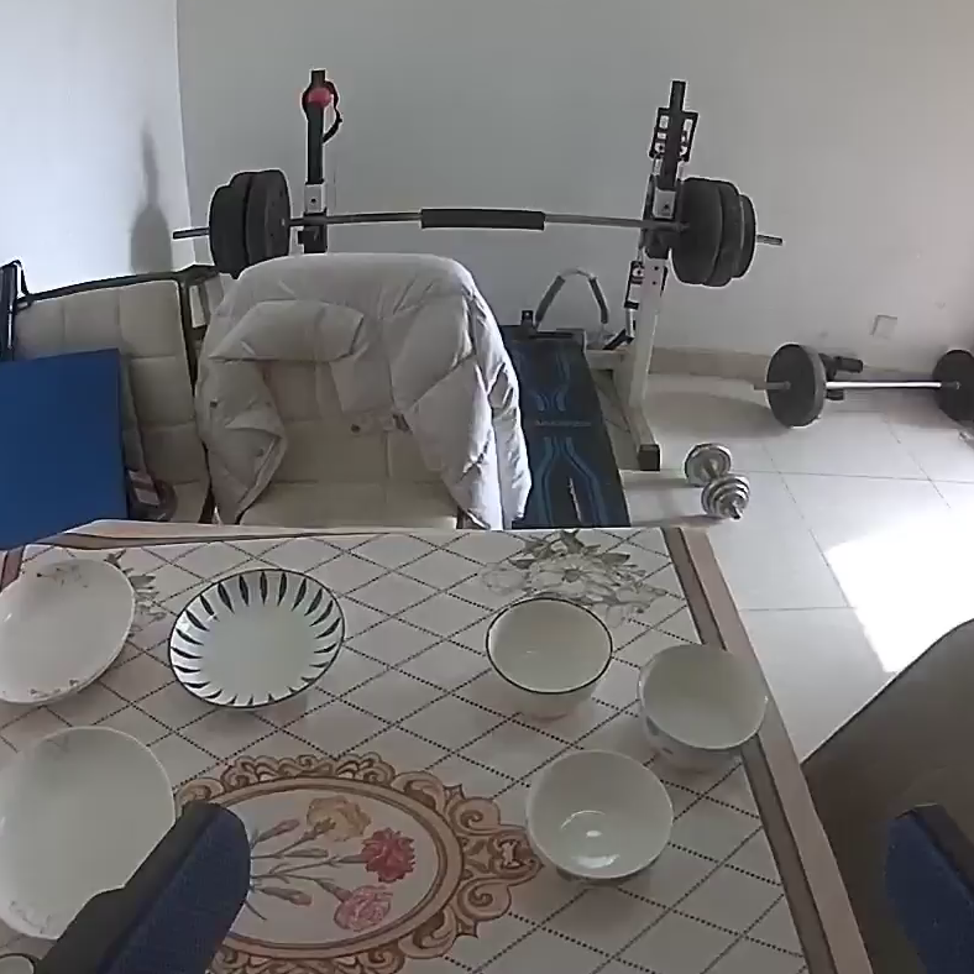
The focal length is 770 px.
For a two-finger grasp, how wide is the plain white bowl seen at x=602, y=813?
4.7 inches
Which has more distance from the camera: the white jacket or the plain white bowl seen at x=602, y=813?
the white jacket
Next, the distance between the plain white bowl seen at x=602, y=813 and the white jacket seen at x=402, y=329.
36.4 inches
